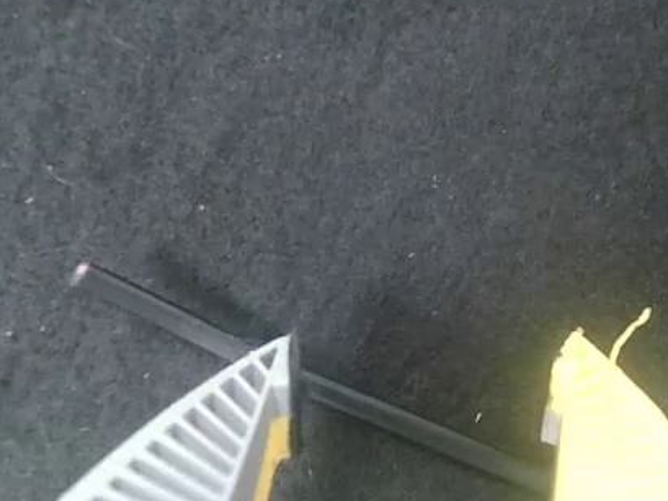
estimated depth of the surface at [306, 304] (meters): 0.147
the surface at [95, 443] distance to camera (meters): 0.147
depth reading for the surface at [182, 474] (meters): 0.097
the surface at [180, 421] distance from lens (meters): 0.104
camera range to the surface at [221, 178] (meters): 0.148
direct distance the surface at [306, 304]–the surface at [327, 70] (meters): 0.047
